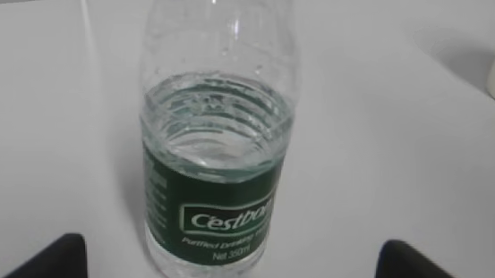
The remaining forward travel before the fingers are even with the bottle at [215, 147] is 0.04 m.
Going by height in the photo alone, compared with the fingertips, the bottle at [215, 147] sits higher.
